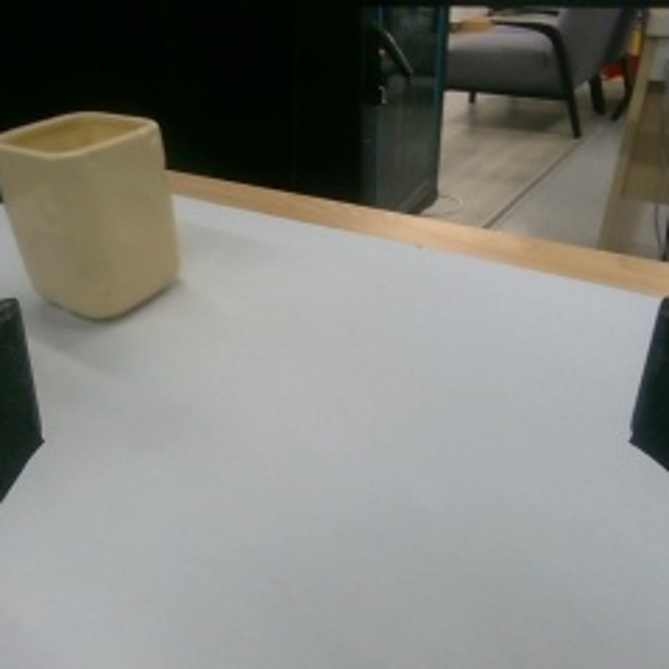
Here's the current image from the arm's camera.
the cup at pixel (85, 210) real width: 102 millimeters
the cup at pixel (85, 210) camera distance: 348 millimeters
